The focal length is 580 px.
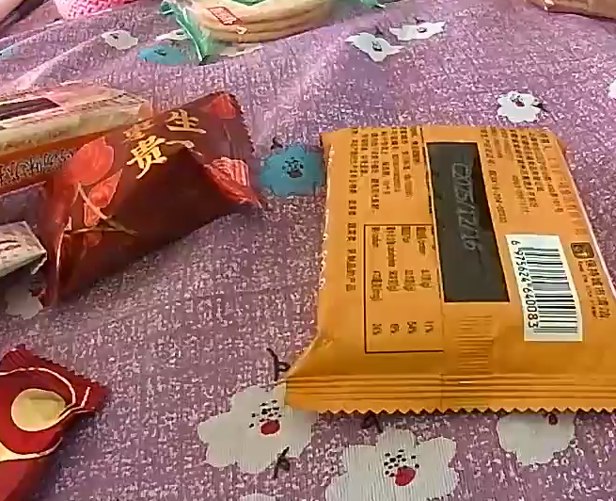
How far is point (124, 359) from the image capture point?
143mm

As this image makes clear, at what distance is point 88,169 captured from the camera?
16.0 centimetres

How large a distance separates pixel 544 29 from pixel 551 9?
30 mm

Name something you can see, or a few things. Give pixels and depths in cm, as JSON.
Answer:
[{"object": "orange pack", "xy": [463, 267], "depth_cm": 13.0}]

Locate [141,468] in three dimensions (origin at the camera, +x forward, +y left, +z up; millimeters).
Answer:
(121, 39, -48)

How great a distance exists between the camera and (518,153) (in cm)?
16.0

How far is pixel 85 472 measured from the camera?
12.1cm

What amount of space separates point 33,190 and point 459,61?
0.17 m

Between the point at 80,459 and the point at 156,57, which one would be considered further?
the point at 156,57

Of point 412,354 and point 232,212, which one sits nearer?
point 412,354

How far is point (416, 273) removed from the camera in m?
0.13

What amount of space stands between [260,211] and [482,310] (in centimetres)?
7.8

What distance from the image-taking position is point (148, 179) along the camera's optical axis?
0.15 metres

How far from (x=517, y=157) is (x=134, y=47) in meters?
0.22

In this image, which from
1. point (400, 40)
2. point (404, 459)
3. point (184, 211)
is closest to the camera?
point (404, 459)

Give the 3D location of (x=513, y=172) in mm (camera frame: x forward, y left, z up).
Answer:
(153, -56, 23)

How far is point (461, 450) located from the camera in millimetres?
115

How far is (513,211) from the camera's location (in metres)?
0.14
